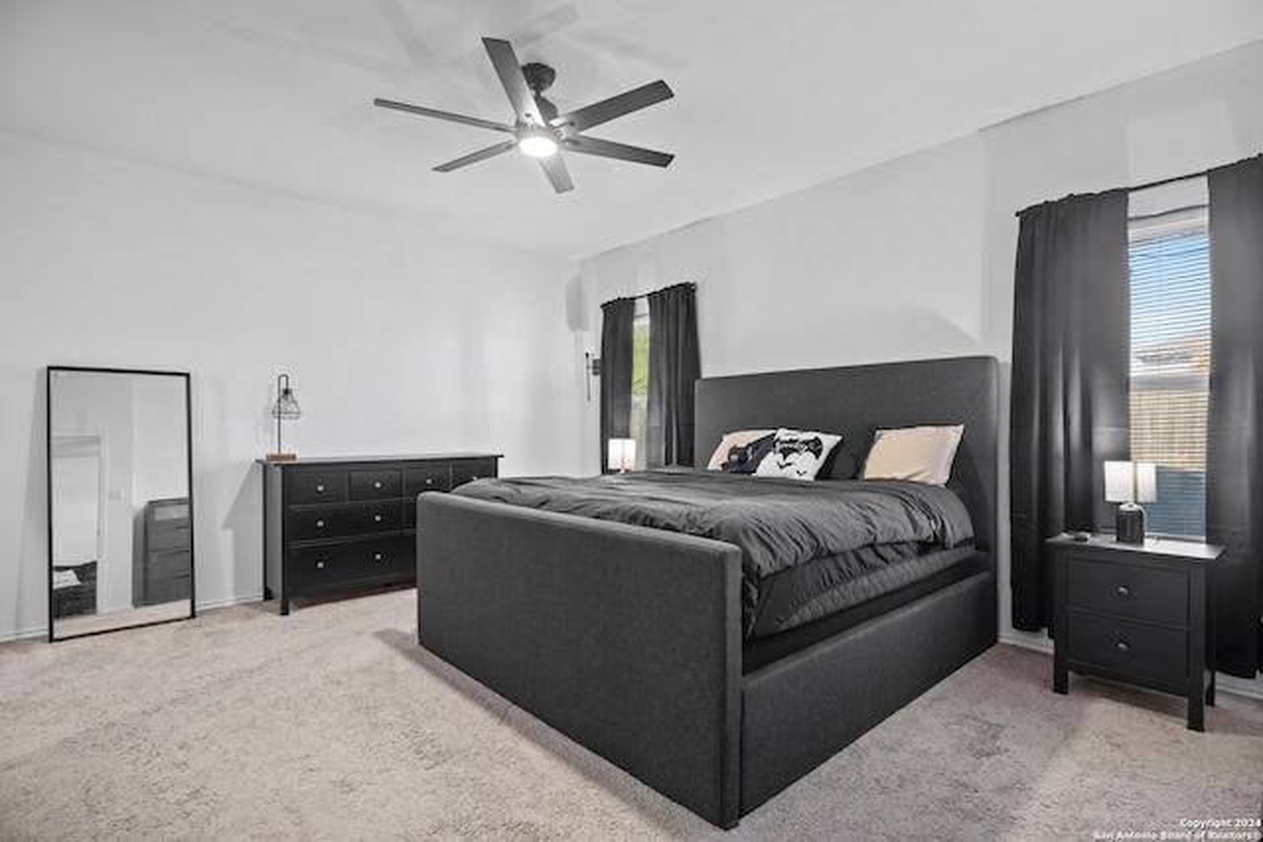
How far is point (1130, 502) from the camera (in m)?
2.57
